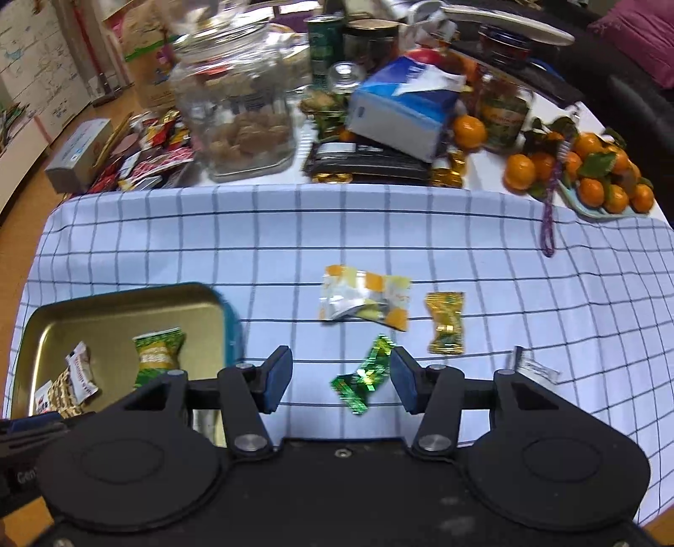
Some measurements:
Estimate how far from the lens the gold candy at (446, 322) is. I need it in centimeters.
Approx. 23.8 centimetres
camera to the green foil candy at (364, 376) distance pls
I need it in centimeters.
Approx. 22.2 centimetres
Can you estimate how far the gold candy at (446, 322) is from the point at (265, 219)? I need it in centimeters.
Approx. 18.6 centimetres
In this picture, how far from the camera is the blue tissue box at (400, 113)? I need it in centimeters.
Approx. 28.6 centimetres
